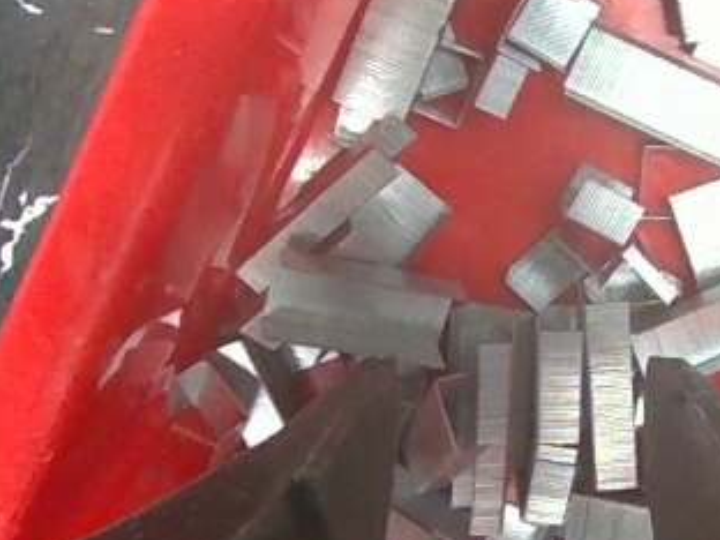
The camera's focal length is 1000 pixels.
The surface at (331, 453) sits 4.1 in from the camera.
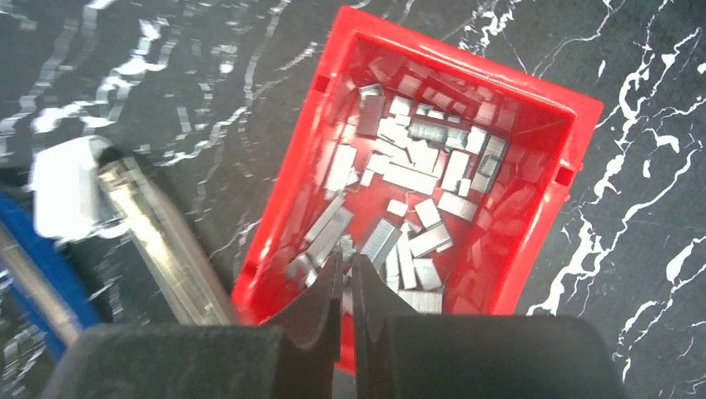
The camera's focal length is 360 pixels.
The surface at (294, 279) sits 9.0 in from the camera.
